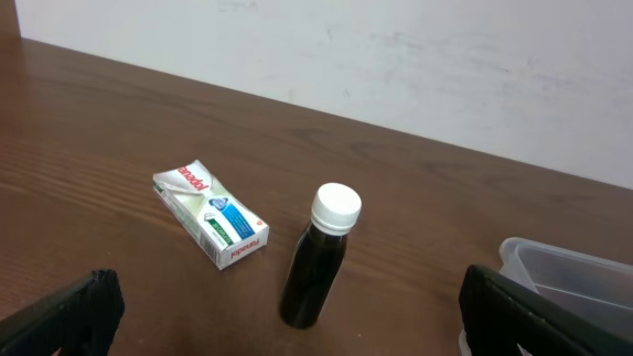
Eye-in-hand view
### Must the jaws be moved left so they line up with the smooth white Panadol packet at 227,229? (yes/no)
Yes.

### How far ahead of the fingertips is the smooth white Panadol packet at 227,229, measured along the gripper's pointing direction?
About 16.8cm.

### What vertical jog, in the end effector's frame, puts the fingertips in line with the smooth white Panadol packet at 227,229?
11.0cm down.

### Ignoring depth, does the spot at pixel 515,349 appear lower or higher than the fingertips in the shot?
Lower.

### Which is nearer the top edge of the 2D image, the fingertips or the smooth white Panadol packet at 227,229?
The smooth white Panadol packet at 227,229.

